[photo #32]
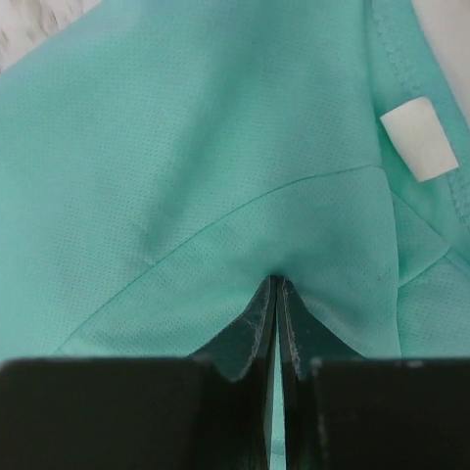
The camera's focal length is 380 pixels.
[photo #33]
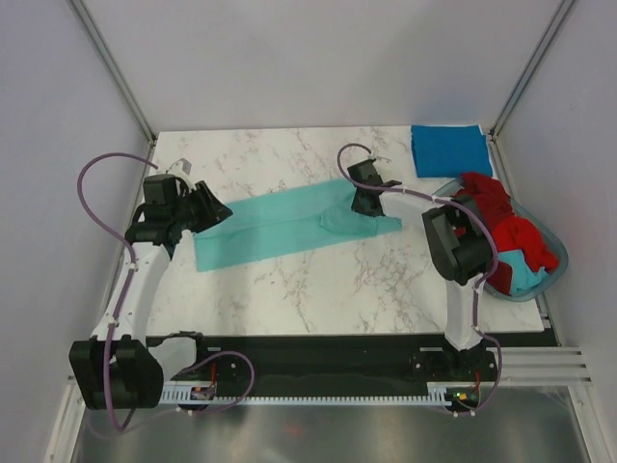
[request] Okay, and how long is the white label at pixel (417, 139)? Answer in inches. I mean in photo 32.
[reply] Approximately 1 in.
